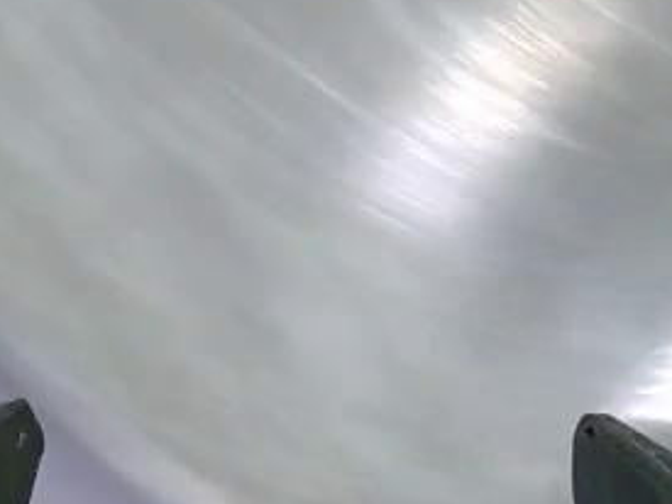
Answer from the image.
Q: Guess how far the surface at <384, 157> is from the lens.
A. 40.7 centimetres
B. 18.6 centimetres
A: A.
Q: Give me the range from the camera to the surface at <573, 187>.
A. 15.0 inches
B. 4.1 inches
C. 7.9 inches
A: A.
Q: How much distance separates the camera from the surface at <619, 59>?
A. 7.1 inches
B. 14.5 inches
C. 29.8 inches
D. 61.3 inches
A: B.
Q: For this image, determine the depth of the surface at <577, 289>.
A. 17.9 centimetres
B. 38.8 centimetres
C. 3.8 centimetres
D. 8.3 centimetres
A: B.
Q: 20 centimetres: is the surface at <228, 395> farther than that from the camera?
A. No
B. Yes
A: B.
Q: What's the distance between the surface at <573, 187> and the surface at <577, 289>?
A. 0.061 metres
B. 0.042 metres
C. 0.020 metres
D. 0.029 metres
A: B.
